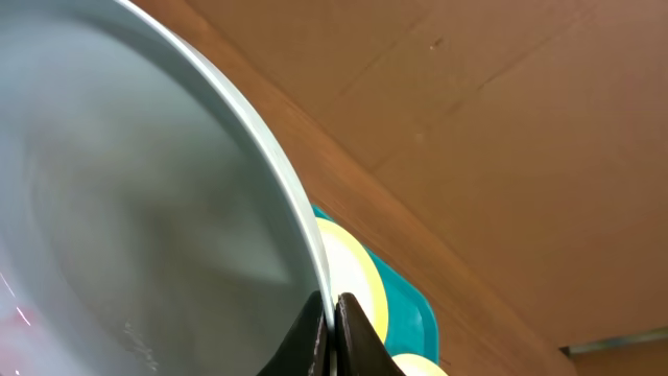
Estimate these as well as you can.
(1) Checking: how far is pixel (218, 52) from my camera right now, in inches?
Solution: 21.0
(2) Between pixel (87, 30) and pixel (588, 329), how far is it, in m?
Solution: 0.998
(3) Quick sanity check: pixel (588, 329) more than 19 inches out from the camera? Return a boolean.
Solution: True
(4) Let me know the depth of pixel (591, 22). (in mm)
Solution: 449
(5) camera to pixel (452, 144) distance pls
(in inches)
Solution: 23.2
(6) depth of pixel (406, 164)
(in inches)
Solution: 24.8
